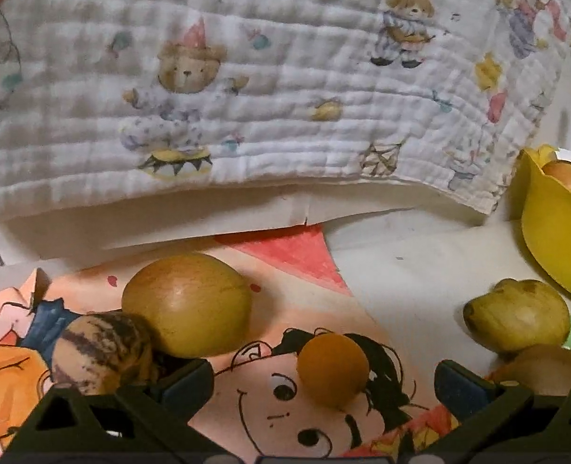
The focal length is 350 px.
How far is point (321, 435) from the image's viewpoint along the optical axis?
14.2 centimetres

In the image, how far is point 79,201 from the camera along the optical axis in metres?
0.134

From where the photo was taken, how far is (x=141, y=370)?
0.136m

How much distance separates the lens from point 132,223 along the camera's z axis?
0.179 meters

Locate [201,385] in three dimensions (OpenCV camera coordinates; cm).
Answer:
(-3.3, 5.6, 11.9)

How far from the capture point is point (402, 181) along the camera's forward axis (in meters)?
0.230

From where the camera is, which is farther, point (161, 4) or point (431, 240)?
point (431, 240)

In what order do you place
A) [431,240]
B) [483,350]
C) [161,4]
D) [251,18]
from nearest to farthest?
[161,4]
[251,18]
[483,350]
[431,240]

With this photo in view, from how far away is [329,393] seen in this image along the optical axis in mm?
148

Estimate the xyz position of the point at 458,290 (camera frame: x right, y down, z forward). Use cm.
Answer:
(13.3, 4.3, 24.2)

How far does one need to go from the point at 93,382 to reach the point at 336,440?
111 mm

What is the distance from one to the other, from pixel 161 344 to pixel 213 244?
0.091 m

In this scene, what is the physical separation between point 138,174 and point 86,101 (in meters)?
0.043

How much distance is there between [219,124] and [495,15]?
0.648 feet

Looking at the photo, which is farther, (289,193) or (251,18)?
(289,193)

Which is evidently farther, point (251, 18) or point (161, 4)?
point (251, 18)

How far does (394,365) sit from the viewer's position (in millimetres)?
180

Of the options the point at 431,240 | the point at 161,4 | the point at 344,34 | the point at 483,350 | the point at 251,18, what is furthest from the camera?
the point at 431,240

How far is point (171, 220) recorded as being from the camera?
19.0 centimetres

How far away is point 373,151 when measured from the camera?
20.8cm

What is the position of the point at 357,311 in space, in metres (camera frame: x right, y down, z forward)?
(0.046, 0.051, 0.217)

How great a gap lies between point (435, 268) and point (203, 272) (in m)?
0.190

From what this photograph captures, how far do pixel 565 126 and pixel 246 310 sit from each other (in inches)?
16.46
